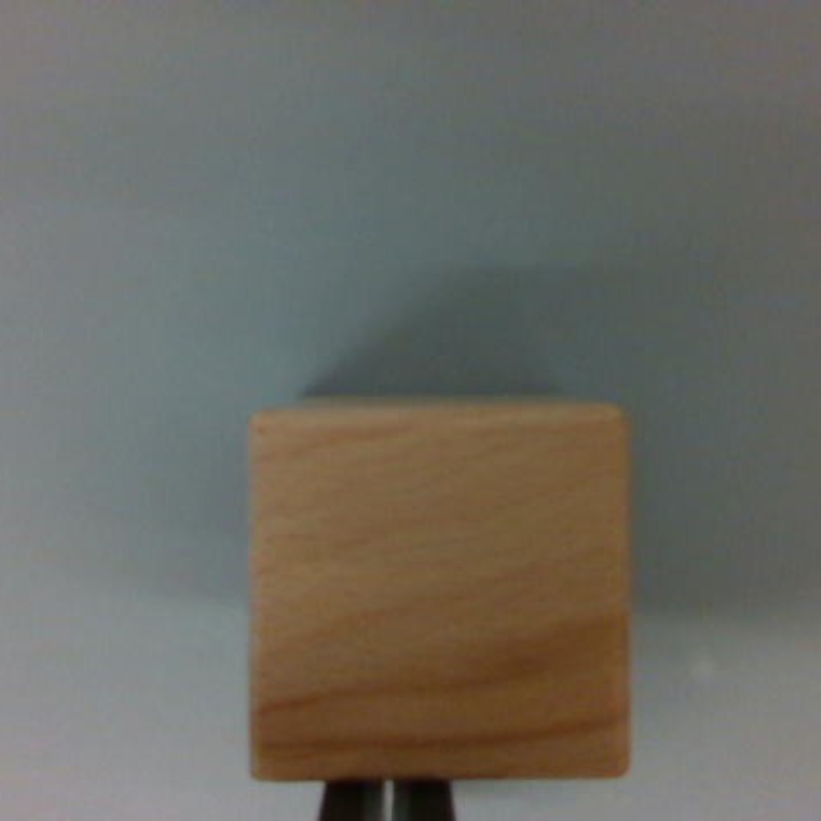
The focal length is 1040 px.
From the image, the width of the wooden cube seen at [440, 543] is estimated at 0.041 m.
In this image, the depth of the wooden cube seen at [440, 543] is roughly 0.114 m.
